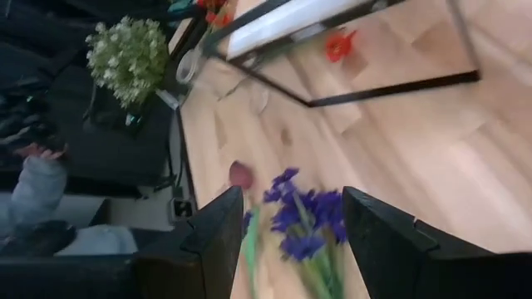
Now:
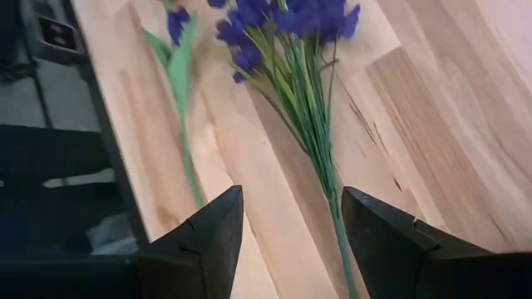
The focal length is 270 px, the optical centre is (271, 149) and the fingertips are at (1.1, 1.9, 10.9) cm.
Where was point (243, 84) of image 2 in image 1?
[289, 263]
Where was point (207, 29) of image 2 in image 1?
[266, 218]
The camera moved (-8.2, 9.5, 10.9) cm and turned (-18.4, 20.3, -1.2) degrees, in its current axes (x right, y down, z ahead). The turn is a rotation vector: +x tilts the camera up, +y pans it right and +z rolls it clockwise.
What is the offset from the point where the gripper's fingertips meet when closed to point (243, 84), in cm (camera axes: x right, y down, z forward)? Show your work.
Same point in image 1: (289, 263)
Lens distortion: small
Without the rotation = (289, 263) rotated by (18.4, -20.3, 1.2) degrees = (191, 171)
Parallax in y = 171 - 84 = 87 px
Pixels from centre = 171 - 149 = 22 px
Depth = (focal length * move down - pixels from centre * move ahead) / parallax = (270 * 9.5 - 22 * 10.9) / 87 = (2565 - 239.8) / 87 = 2325.2 / 87 = 26.7 cm
Right of the camera = (x - centre x) * depth / focal length = (243 - 271) * 26.7 / 270 = -2.8 cm
Down from the camera = (y - centre y) * depth / focal length = (84 - 149) * 26.7 / 270 = -6.4 cm
Offset = (right, down, depth) - fingertips = (-2.8, -6.4, 26.7) - (1.1, 1.9, 10.9) = (-3.9, -8.3, 15.8) cm
Would the fingertips close on that exact spot? no
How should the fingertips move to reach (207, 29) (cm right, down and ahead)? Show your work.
Same point in image 1: (266, 218)
Lens distortion: small
Without the rotation = (266, 218) rotated by (18.4, -20.3, 1.2) degrees = (166, 129)
Parallax in y = 129 - 29 = 100 px
Pixels from centre = 129 - 149 = -20 px
Depth = (focal length * move down - pixels from centre * move ahead) / parallax = (270 * 9.5 - (-20) * 10.9) / 100 = (2565 - (-218)) / 100 = 2783 / 100 = 27.8 cm
Right of the camera = (x - centre x) * depth / focal length = (207 - 271) * 27.8 / 270 = -6.6 cm
Down from the camera = (y - centre y) * depth / focal length = (29 - 149) * 27.8 / 270 = -12.4 cm
Offset = (right, down, depth) - fingertips = (-6.6, -12.4, 27.8) - (1.1, 1.9, 10.9) = (-7.7, -14.3, 16.9) cm
Would the fingertips close on that exact spot? no
